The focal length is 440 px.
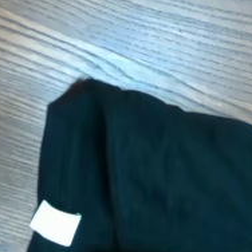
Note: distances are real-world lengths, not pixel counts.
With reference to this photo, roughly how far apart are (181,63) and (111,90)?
2.41 inches

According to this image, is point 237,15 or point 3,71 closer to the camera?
point 3,71

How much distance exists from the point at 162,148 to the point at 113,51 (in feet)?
0.270

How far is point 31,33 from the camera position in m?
0.312

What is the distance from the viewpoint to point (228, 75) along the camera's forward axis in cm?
35.5

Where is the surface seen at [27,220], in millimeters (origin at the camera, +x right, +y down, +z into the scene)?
(-75, 71, 326)

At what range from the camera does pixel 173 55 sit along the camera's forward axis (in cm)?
34.1

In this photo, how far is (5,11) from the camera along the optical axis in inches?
12.04

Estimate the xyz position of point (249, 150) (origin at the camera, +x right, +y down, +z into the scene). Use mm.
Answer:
(99, 20, 360)

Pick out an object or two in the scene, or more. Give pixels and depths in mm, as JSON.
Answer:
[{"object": "tag", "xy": [57, 224], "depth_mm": 330}, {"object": "shirt", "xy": [243, 213], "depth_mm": 364}]

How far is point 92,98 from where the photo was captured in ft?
1.058

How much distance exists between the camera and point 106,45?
32.7 cm

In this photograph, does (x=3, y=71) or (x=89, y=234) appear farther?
(x=89, y=234)

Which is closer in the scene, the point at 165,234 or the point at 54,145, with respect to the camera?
the point at 54,145

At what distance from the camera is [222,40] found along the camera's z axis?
350mm

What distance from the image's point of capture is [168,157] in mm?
338

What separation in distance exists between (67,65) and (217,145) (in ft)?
0.440

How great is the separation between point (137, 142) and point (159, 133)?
0.019 metres
